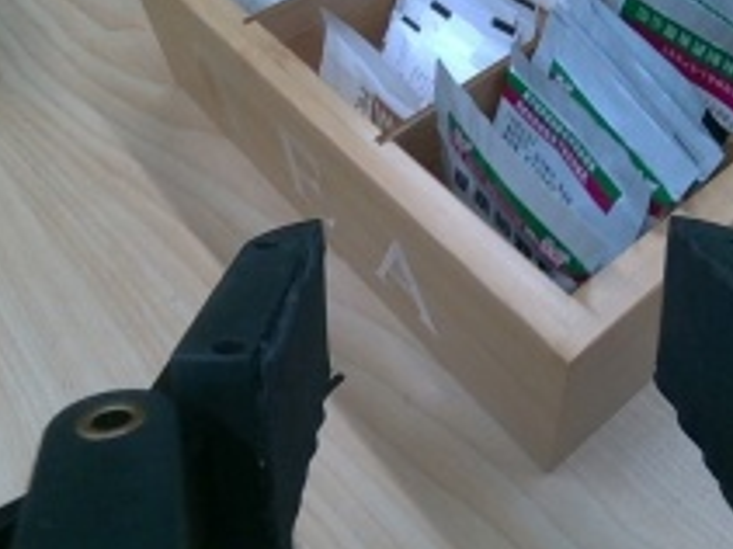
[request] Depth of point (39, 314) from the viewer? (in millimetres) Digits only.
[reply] 278
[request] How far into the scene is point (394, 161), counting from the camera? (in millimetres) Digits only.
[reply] 198
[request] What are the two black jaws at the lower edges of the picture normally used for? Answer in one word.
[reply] Gripping
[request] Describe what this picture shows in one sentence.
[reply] Two black gripper fingers are in front of a divided wooden box holding upright packets, on a pale wood-grain surface.
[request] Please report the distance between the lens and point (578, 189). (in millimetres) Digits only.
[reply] 192
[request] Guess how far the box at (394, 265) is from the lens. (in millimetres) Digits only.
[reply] 227
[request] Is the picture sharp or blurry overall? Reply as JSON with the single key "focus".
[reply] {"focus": "blurry"}
